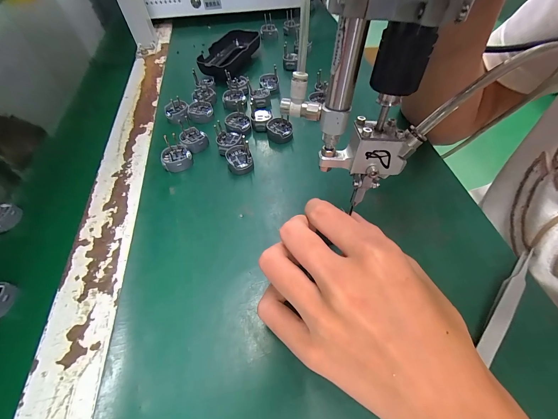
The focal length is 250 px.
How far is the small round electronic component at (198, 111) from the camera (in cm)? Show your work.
Opposite edges: (186, 112), (213, 112)
True span ~ 3.2 cm
Span in the image = 213 - 186 = 27 px
Distance = focal length * true span / span in the image = 250 * 3.2 / 27 = 29.6 cm
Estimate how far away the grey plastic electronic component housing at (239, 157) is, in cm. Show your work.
Opposite edges: (235, 145), (244, 174)
True span ~ 3.0 cm
Span in the image = sqrt((244 - 235)**2 + (174 - 145)**2) = 30 px
Distance = focal length * true span / span in the image = 250 * 3.0 / 30 = 25.0 cm
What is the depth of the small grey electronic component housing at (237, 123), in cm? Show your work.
Opposite edges: (224, 123), (251, 123)
True span ~ 3.0 cm
Span in the image = 251 - 224 = 27 px
Distance = focal length * true span / span in the image = 250 * 3.0 / 27 = 27.8 cm
